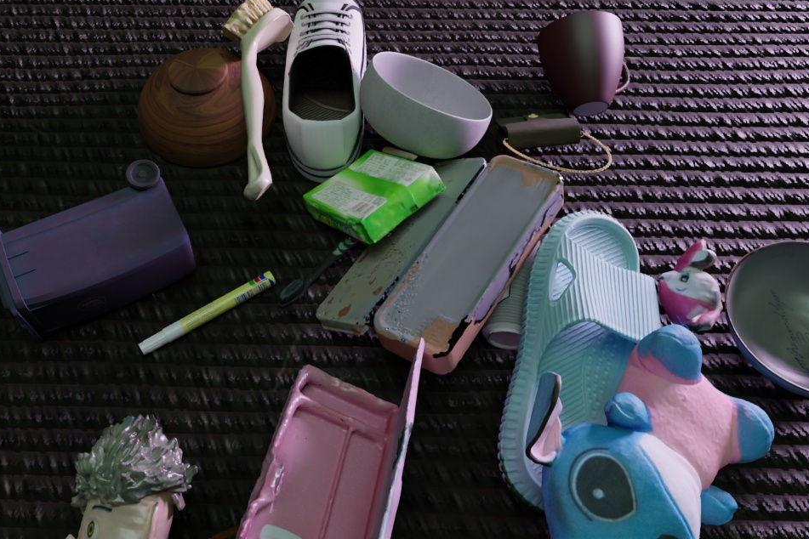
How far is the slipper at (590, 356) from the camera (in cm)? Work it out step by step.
Opposite edges: (606, 216), (540, 509)
Real span across the line of sight: about 24.4 cm
Apparent span = sqrt((606 - 540)^2 + (509 - 216)^2) = 300 px
Focal length: about 780 px
Depth = focal length * real span / apparent span = 780 * 24.4 / 300 = 63.4 cm
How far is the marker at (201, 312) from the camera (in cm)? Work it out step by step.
Opposite edges: (140, 350), (274, 276)
Real span across the line of sight: about 13.8 cm
Apparent span = sqrt((274 - 140)^2 + (350 - 276)^2) = 153 px
Depth = focal length * real span / apparent span = 780 * 13.8 / 153 = 70.4 cm
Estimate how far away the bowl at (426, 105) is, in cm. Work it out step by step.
Opposite edges: (362, 80), (485, 132)
Real span across the line of sight: about 13.3 cm
Apparent span = sqrt((485 - 362)^2 + (132 - 80)^2) = 134 px
Depth = focal length * real span / apparent span = 780 * 13.3 / 134 = 77.4 cm
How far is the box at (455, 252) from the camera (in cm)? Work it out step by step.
Opposite edges: (512, 157), (385, 349)
Real span across the line of sight: about 20.4 cm
Apparent span = sqrt((512 - 385)^2 + (349 - 157)^2) = 230 px
Depth = focal length * real span / apparent span = 780 * 20.4 / 230 = 69.2 cm
